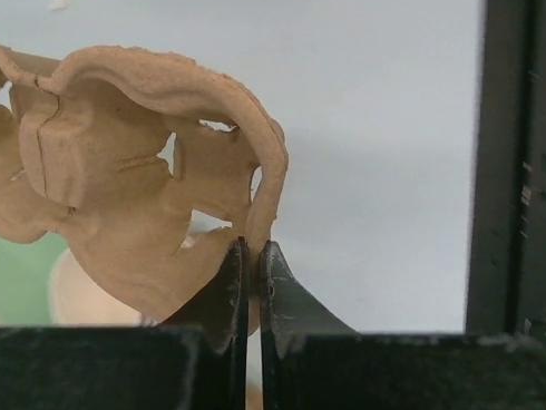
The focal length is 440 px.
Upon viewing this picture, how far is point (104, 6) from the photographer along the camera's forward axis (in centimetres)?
53.2

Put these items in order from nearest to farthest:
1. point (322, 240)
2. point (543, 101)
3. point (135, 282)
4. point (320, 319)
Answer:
point (320, 319) → point (135, 282) → point (543, 101) → point (322, 240)

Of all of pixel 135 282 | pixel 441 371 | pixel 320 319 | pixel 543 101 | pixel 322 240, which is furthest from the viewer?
pixel 322 240

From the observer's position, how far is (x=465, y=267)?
402mm

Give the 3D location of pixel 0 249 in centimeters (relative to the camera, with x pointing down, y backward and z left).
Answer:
(4.2, -40.7, 26.1)

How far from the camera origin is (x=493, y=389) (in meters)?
0.033

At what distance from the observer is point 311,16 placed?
0.441 m

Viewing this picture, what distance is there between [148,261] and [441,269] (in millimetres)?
310

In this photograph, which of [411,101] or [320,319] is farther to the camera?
[411,101]

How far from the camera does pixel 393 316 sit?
16.76 inches

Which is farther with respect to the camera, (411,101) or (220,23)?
(220,23)

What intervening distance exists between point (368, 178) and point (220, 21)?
238 mm

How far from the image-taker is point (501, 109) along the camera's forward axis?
38.7 centimetres

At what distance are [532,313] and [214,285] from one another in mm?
375

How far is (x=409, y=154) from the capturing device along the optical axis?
0.414 metres

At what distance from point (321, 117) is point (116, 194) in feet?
0.972

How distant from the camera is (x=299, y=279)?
458 mm

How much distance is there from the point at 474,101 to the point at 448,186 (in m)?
0.079

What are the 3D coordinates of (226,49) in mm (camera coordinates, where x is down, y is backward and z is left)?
(-171, -475, 51)

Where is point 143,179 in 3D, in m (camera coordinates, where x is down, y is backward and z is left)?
(-0.011, -0.186, 0.056)

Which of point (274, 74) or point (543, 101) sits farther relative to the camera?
point (274, 74)

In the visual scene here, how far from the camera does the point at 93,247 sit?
0.605ft
